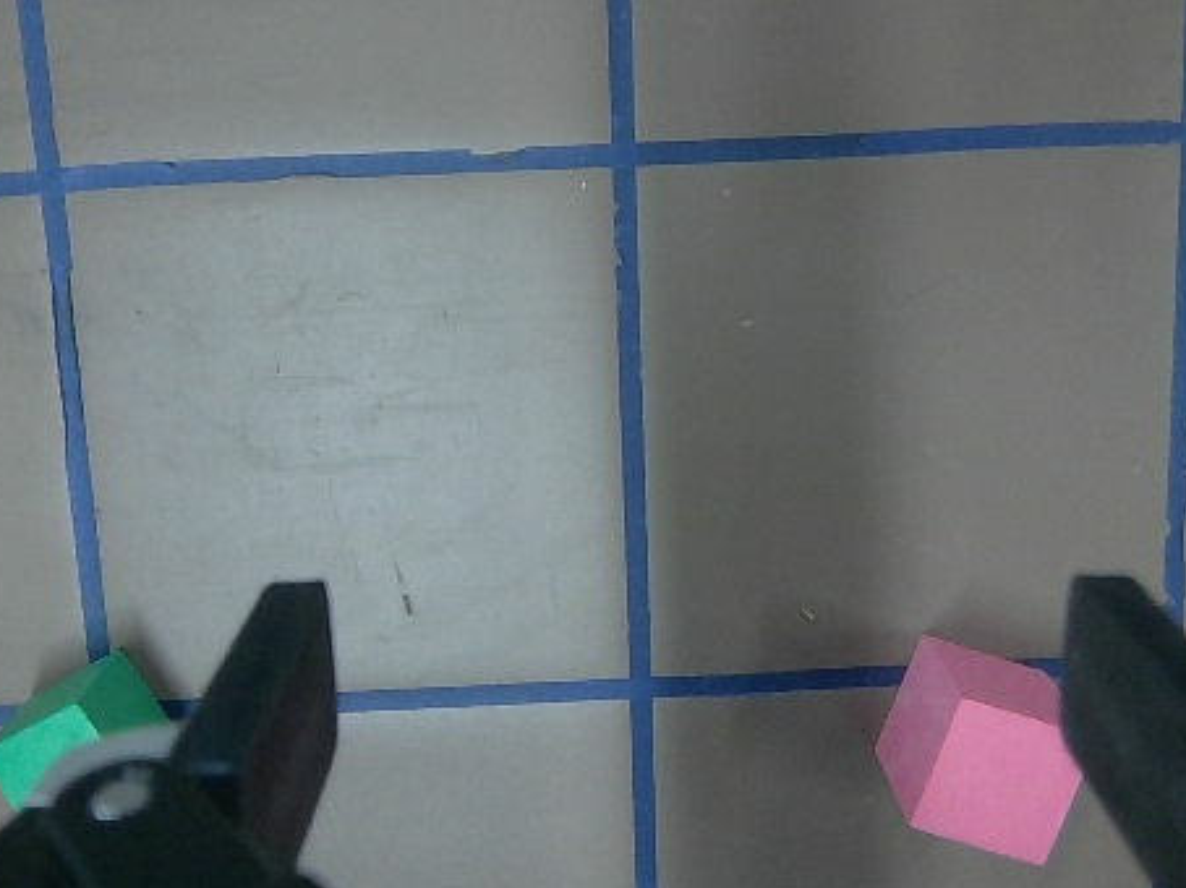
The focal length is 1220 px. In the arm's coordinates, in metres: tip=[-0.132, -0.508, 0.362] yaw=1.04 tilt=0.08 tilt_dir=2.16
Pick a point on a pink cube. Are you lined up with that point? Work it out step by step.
Pink cube: pixel (975, 745)
Spot straight below the gripper: (624, 285)
Error right in the image ≈ 0.137 m
Error up in the image ≈ -0.180 m
Image right, in the arm's axes = (cos(yaw), sin(yaw)) = (cos(1.04), sin(1.04)) = (0.506, 0.862)
Image up, in the arm's axes = (-sin(yaw), cos(yaw)) = (-0.862, 0.506)
Move = error right · image right + error up · image up = 0.137 · (0.506, 0.862) + (-0.180) · (-0.862, 0.506) = (0.224, 0.027) m
New position = tip + move = (-0.132, -0.508) + (0.224, 0.027) = (0.092, -0.481) m
Distance to move = √(0.224² + 0.027²) = 0.226 m
Lined up (within 0.02 m)? 0.226 ≥ 0.02, so no
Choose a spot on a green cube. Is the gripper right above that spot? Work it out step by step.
Green cube: pixel (64, 729)
Spot straight below the gripper: (624, 285)
Error right in the image ≈ -0.228 m
Error up in the image ≈ -0.172 m
Image right, in the arm's axes = (cos(yaw), sin(yaw)) = (cos(1.04), sin(1.04)) = (0.506, 0.862)
Image up, in the arm's axes = (-sin(yaw), cos(yaw)) = (-0.862, 0.506)
Move = error right · image right + error up · image up = -0.228 · (0.506, 0.862) + (-0.172) · (-0.862, 0.506) = (0.033, -0.284) m
New position = tip + move = (-0.132, -0.508) + (0.033, -0.284) = (-0.099, -0.792) m
Distance to move = √(0.033² + (-0.284)²) = 0.286 m
Lined up (within 0.02 m)? 0.286 ≥ 0.02, so no
